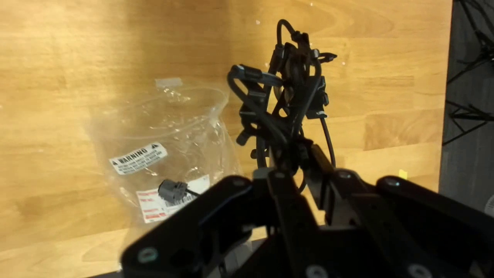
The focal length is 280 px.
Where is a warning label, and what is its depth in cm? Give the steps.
Location: (146, 155)
Edges: (114, 168), (165, 149)
Span in pixels = √((165 − 114)² + (168 − 149)²) = 54 px
Physical span ≈ 6.8 cm
Depth = focal length × physical span / span in pixels = 280 × 6.8 / 54 = 35.3 cm
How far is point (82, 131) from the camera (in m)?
0.424
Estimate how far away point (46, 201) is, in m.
0.422
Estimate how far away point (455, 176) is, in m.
1.669
